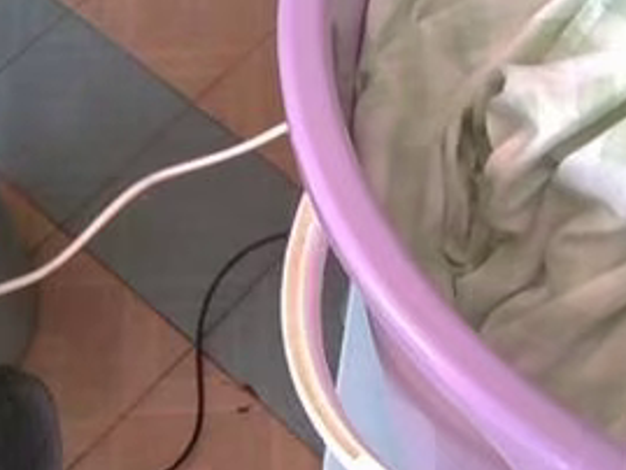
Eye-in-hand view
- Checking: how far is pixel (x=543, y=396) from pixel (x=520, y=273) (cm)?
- around 9.1 centimeters
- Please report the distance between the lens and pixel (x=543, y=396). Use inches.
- around 8.9 inches
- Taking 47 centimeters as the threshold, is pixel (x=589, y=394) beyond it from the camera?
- no
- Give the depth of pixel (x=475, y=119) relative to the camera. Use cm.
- around 32.5 centimeters
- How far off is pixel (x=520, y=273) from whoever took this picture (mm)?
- around 314 millimeters
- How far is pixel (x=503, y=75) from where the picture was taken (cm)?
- around 31.9 centimeters
